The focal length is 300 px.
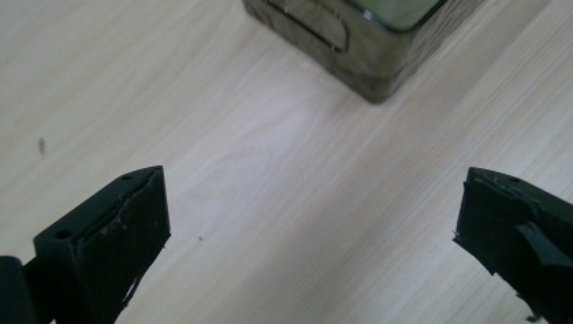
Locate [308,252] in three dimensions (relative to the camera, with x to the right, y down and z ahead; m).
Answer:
(0.014, 0.058, 0.192)

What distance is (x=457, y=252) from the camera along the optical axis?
18.0cm

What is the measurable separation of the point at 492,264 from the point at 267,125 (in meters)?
0.169

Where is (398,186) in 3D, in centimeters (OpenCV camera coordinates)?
(7.4, 1.6, 19.6)

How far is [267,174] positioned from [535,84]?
196 millimetres

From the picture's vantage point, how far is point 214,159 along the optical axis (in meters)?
0.221

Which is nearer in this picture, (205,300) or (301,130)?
(205,300)

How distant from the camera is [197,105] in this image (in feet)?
0.776

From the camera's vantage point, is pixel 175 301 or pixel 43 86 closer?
pixel 175 301

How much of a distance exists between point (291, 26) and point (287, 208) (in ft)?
0.432

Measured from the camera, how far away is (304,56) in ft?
0.772

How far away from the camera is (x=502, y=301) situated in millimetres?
169

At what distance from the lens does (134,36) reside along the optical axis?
26.8 cm

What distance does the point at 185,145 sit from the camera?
0.227m

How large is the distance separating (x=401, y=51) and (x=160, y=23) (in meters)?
0.219

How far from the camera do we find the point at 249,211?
8.09 inches

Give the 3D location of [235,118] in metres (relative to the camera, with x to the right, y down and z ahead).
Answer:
(-0.039, -0.034, 0.228)

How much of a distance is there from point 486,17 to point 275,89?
169mm

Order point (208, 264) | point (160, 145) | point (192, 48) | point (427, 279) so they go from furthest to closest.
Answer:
point (192, 48), point (160, 145), point (208, 264), point (427, 279)

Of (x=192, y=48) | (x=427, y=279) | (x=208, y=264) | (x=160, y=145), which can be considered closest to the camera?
(x=427, y=279)

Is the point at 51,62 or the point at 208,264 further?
the point at 51,62

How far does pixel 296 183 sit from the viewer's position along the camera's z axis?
0.206m

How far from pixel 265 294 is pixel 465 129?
172 millimetres
